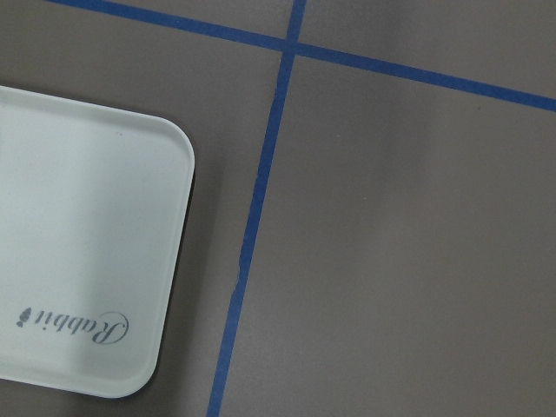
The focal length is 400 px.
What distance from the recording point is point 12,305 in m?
0.320

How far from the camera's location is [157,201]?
1.054ft

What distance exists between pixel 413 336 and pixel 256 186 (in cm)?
18.0

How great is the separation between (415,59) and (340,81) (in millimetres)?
64

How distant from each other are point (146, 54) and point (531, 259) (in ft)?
1.178

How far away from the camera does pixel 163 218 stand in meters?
0.322

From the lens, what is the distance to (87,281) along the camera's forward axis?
1.055ft

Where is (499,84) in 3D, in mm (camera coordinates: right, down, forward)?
(183, -101, 330)

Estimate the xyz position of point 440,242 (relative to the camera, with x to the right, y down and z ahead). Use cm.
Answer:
(13.4, 3.0, 33.2)

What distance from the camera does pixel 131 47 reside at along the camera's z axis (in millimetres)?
322

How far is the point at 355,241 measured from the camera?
13.00 inches

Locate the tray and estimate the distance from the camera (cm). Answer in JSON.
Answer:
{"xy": [78, 226], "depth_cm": 32.0}

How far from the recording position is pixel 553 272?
0.335 meters

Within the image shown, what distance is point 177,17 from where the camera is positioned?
1.059 feet

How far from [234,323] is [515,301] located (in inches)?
9.27
